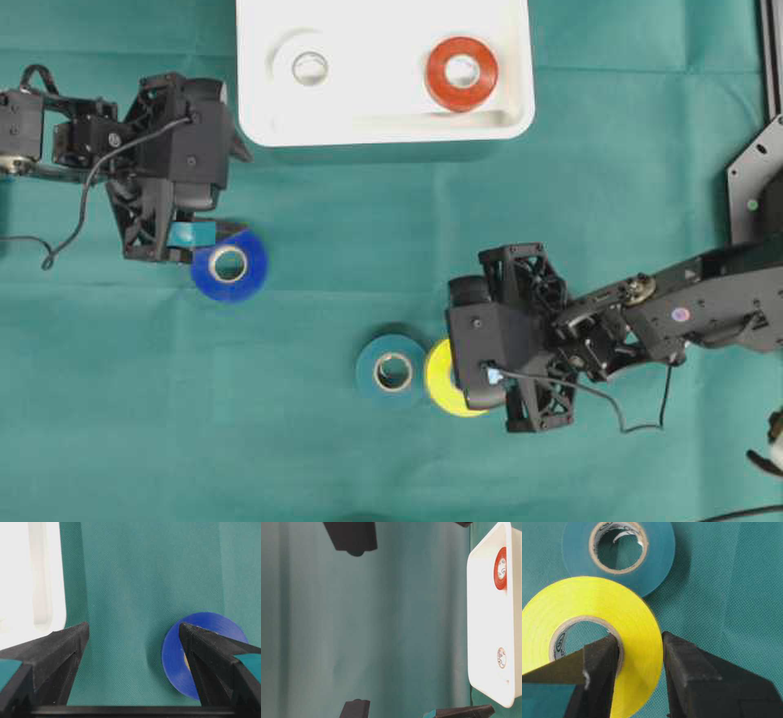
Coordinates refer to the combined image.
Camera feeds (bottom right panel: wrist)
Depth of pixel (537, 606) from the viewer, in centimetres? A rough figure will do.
14 centimetres.
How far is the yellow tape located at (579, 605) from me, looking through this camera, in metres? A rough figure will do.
0.14 metres.
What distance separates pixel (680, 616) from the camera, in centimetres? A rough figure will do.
23 centimetres.
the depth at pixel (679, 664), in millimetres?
105 millimetres.
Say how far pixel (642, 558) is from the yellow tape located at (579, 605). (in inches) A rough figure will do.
3 inches.
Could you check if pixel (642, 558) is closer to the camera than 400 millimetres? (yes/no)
Yes.
